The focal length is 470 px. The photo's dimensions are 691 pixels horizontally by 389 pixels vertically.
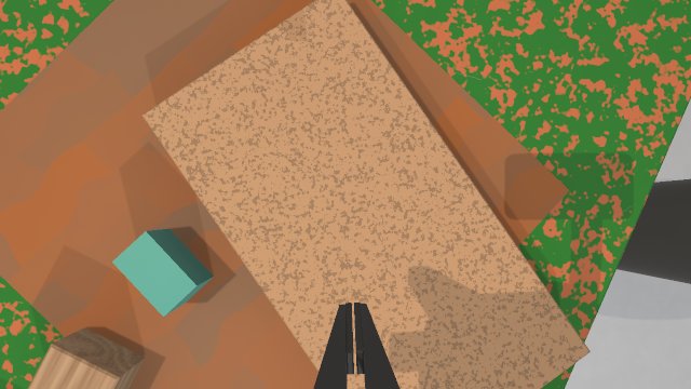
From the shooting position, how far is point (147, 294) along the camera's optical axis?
243mm

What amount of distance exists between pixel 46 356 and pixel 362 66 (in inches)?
8.76

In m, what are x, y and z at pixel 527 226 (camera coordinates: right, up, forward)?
(0.111, -0.019, 0.289)

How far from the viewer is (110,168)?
281mm

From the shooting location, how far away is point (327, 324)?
254 millimetres

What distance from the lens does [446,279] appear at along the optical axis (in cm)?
25.7

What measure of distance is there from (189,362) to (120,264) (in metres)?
0.08

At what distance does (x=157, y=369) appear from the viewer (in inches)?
10.92

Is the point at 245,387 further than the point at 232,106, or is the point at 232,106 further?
the point at 245,387

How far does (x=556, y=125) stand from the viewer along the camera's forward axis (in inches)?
11.51

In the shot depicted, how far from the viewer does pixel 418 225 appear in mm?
257

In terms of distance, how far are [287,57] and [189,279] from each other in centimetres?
12.9

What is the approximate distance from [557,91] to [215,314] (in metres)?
0.25

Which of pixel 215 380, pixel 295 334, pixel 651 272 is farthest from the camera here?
pixel 651 272

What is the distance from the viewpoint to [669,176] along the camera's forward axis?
1.23 meters

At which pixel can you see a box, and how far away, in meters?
(361, 210), 0.256 meters

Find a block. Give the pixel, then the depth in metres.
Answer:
[163,269], 0.244 metres

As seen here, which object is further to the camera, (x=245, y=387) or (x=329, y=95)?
(x=245, y=387)

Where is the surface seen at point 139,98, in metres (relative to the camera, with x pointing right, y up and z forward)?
(-0.123, 0.057, 0.283)
